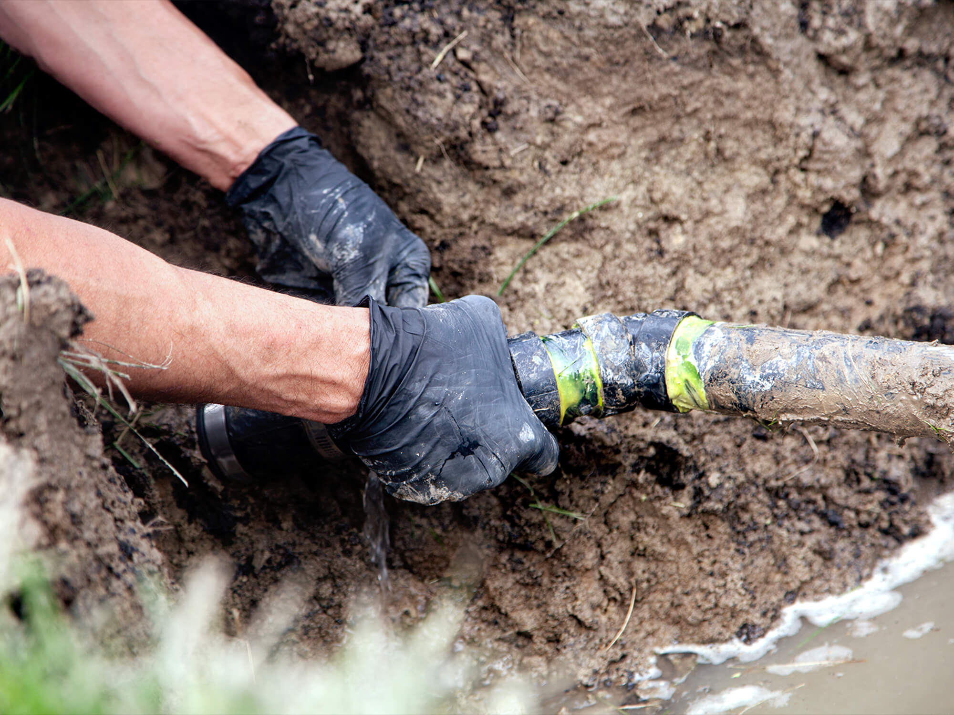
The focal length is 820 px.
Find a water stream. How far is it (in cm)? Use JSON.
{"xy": [377, 526], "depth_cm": 62.5}
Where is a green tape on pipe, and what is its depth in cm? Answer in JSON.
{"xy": [685, 366], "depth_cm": 51.4}
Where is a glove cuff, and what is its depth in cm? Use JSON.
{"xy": [382, 364], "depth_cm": 48.6}
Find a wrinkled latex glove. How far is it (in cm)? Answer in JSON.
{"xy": [442, 404], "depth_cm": 49.5}
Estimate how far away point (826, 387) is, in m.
0.49
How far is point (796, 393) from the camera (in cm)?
49.5
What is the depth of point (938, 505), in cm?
63.4
